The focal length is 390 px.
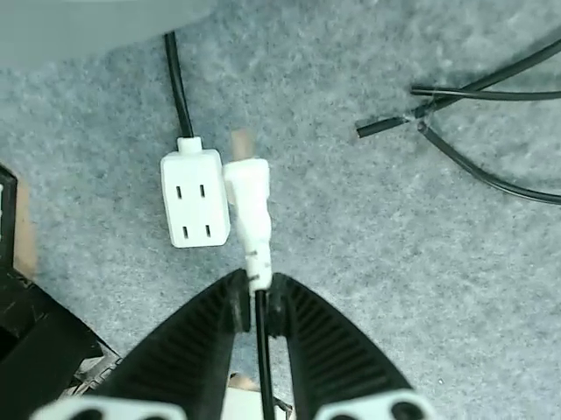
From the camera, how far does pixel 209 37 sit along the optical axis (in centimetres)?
18.7

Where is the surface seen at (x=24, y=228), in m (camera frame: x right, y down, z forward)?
(-0.149, 0.010, 0.224)

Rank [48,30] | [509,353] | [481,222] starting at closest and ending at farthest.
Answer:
[48,30] < [481,222] < [509,353]

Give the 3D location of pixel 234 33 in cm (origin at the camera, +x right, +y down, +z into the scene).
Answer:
(-2.6, -8.4, 18.7)

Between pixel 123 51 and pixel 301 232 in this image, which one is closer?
pixel 123 51

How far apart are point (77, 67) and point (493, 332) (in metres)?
0.284

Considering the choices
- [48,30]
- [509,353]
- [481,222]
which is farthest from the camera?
[509,353]

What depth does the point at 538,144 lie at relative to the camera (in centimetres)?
20.8

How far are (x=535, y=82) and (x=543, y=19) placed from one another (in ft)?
0.095

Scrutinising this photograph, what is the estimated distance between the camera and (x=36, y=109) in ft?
0.655

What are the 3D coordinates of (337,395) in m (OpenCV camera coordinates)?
(0.010, 0.038, 0.082)

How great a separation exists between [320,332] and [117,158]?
15.8 centimetres

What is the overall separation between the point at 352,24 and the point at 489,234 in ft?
0.456

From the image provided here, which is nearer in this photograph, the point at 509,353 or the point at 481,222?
the point at 481,222

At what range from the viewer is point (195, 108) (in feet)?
0.656

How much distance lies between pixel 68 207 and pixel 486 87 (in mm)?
228

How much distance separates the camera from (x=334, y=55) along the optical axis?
0.191m

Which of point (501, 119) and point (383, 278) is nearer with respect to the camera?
point (501, 119)

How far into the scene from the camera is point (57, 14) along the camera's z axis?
0.183m

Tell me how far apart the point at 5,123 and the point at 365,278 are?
21.3 centimetres

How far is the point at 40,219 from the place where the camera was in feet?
0.727

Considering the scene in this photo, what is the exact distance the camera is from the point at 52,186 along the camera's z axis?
21.5cm

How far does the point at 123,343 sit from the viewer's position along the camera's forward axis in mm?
254
